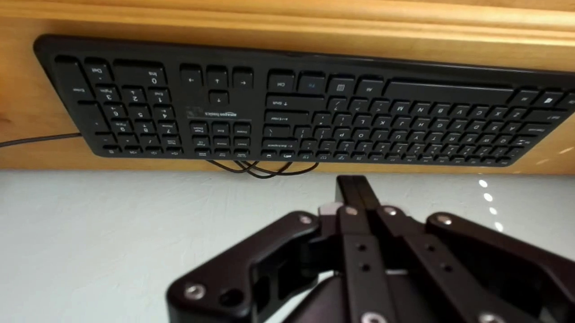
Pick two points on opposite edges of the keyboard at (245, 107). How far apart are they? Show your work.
Actual span ≈ 44.5 cm
Edges: (58, 94), (553, 129)
Span in pixels = √((553 − 58)² + (129 − 94)²) = 496 px
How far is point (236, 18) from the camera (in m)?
0.230
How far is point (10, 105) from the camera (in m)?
0.290
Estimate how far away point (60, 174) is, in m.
0.414
